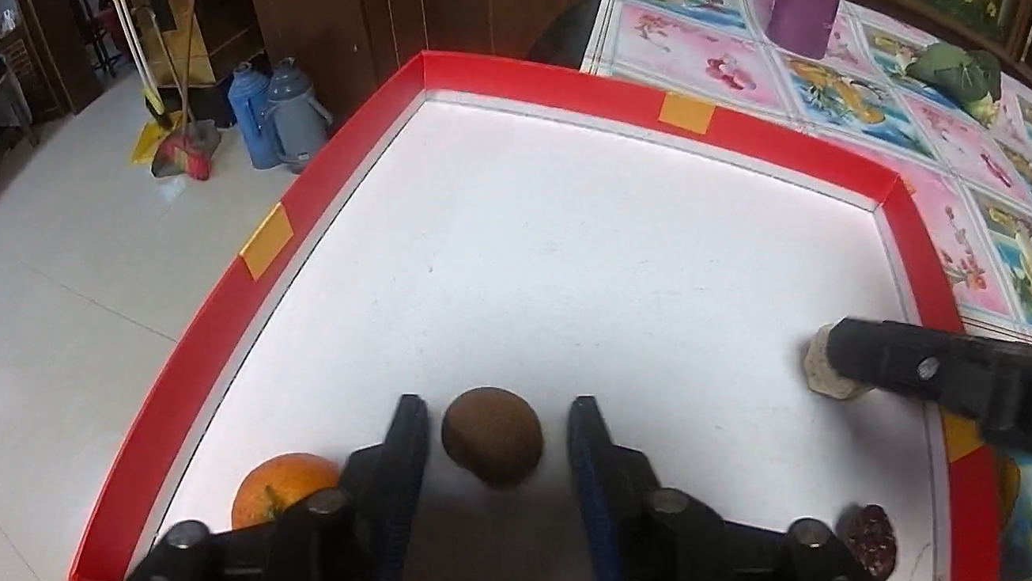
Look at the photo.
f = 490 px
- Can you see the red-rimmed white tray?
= Yes.
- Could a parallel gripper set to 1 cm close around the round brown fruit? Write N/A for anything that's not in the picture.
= No.
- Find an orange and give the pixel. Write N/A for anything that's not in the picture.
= (286, 487)
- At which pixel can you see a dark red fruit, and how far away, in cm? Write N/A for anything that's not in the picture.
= (871, 539), 9 cm
